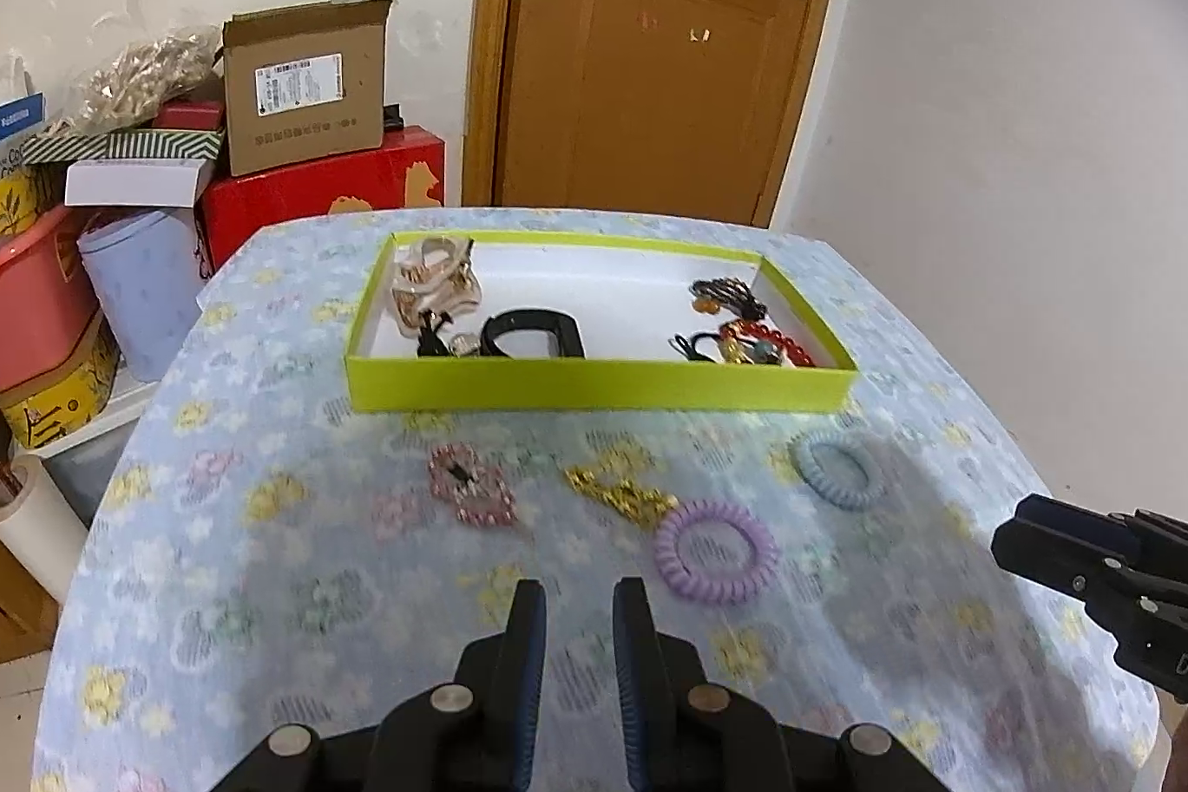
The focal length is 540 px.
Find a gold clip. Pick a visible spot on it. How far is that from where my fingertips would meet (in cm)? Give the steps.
Where the fingertips would meet: pixel (575, 595), depth ≈ 13.1 cm
Gold clip: pixel (624, 494), depth ≈ 23.2 cm
Forward = object depth - fingertip depth = 23.2 - 13.1 = 10.1 cm
Right of the fingertips ≈ 2.1 cm
Down from the fingertips ≈ -1.8 cm
Straight-line distance = √(forward² + right² + down²) = √(10.1² + 2.1² + (-1.8)²) = 10.5 cm
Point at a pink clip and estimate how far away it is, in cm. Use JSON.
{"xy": [472, 487], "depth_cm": 22.4}
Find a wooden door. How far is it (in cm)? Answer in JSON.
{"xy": [654, 35], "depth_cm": 83.7}
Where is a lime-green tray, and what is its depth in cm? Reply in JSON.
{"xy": [598, 388], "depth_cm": 25.9}
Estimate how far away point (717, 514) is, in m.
0.23
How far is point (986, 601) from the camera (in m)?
0.21
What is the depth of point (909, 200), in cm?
103.1
